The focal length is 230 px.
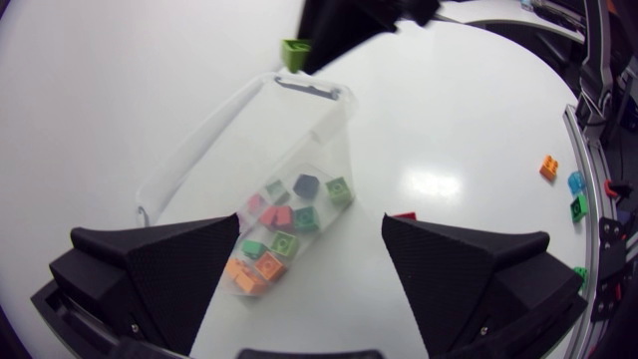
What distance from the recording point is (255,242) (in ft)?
0.754

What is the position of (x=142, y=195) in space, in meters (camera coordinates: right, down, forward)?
(-0.233, 0.046, 0.249)

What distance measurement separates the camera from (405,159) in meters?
0.354

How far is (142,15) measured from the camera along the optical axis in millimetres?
346

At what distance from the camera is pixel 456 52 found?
0.502 m

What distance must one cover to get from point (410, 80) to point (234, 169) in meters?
0.439

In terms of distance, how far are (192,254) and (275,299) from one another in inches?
10.65

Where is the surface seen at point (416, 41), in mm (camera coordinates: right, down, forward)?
(347, -396, 602)

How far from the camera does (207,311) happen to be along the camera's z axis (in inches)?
11.34

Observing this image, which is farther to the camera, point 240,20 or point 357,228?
point 240,20

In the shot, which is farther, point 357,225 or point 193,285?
point 357,225

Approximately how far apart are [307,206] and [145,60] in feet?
1.682

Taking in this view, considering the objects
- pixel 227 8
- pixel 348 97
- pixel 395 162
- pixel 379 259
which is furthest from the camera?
pixel 227 8

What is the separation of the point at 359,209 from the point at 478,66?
50.8 centimetres

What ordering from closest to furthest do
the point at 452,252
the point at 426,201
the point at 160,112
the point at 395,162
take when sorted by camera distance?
the point at 452,252 < the point at 426,201 < the point at 395,162 < the point at 160,112

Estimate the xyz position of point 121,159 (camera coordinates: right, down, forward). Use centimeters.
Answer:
(-44.5, -0.9, 39.7)

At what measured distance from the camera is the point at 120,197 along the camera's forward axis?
15.80 inches

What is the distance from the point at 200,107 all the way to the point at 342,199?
477mm

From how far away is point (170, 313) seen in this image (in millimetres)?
45

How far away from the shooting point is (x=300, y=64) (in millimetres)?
171

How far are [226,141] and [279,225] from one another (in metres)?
0.150

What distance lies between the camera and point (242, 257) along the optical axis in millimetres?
233

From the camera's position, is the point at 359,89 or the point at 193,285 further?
the point at 359,89
